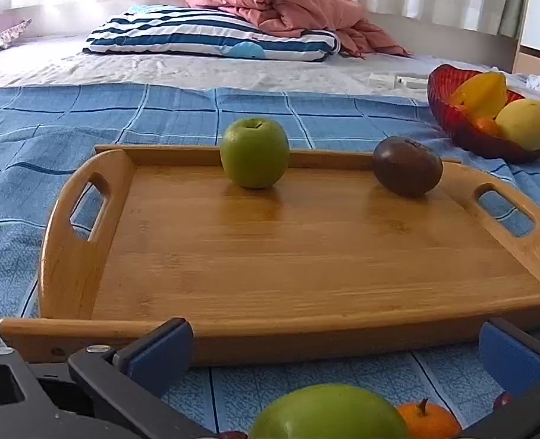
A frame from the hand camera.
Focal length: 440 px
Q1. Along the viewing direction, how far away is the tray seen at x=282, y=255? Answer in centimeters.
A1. about 29.6 centimeters

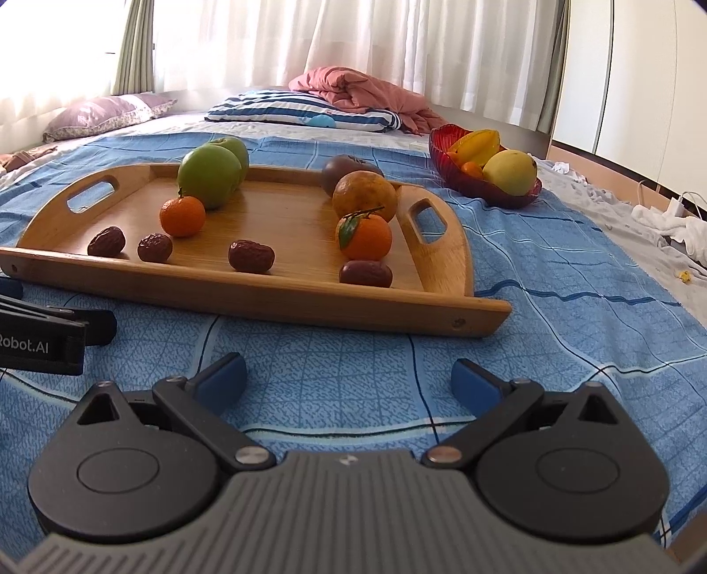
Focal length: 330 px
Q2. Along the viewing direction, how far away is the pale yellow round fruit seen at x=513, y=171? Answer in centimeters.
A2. about 43.8 centimeters

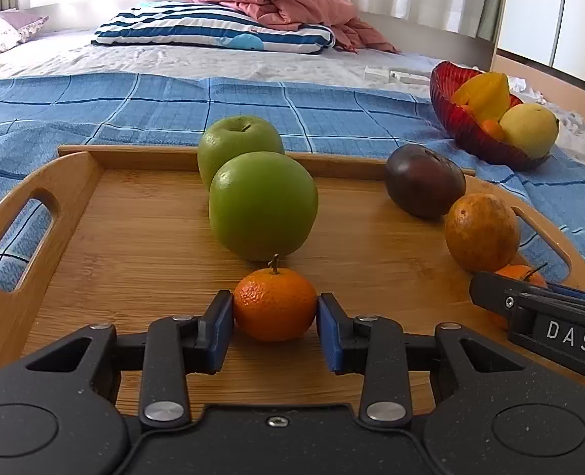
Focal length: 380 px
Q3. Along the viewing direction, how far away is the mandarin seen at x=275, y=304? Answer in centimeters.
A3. about 14.6 centimeters

